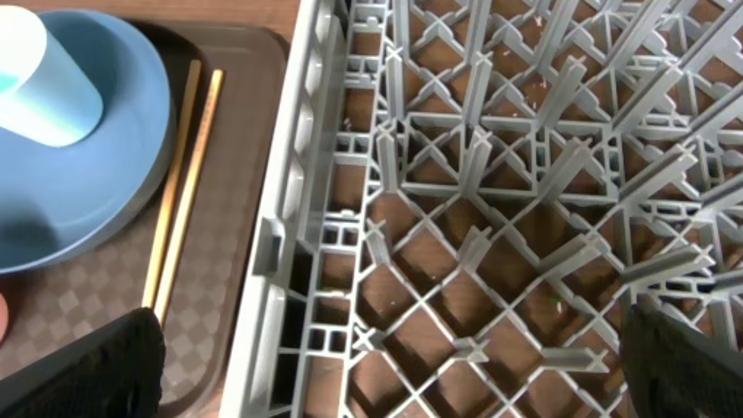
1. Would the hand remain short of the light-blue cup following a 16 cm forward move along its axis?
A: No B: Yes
B: Yes
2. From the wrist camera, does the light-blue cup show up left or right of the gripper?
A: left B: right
A: left
